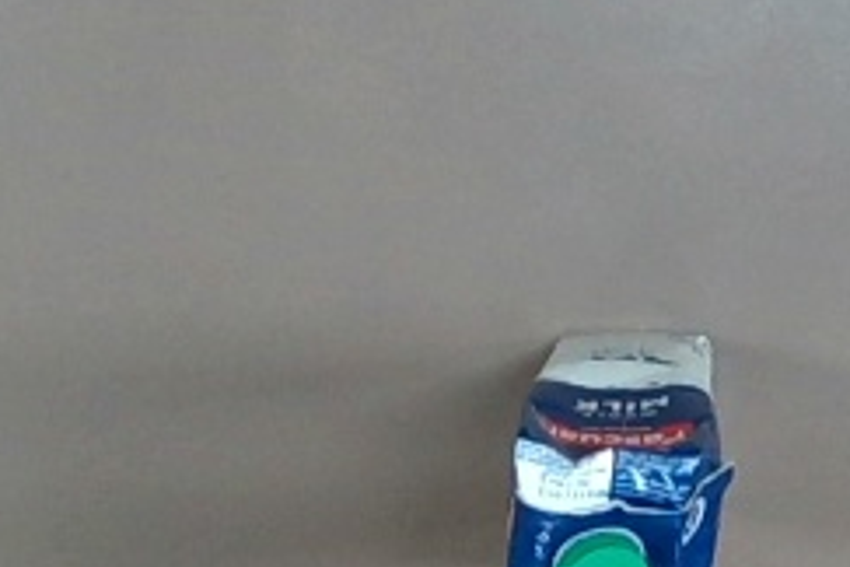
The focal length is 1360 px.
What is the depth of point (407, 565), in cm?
66.3
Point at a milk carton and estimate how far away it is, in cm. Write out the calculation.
Position in the image: (620, 460)
Edge pixels: (517, 468), (726, 484)
Size in the image = √((726 − 517)² + (484 − 468)²) = 210 px
Actual size ≈ 7.2 cm
Depth = focal length × actual size / size in the image = 1360 × 7.2 / 210 = 46.6 cm
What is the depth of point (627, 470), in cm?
44.7
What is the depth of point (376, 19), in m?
0.628
